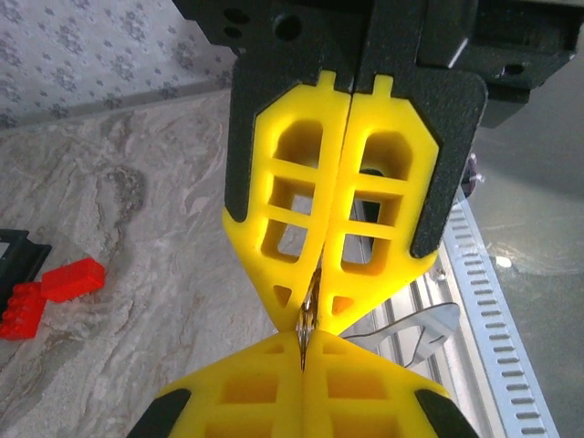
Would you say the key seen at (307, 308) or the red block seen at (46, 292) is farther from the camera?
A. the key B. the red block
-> B.
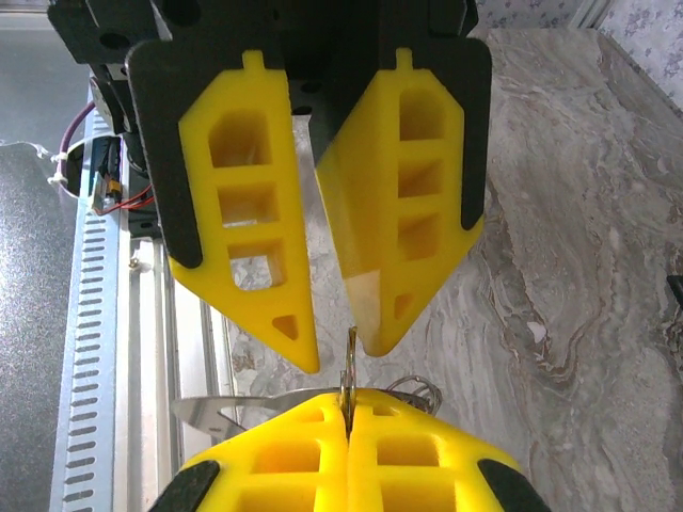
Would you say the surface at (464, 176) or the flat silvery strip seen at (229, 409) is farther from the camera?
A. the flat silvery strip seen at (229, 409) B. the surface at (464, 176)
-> A.
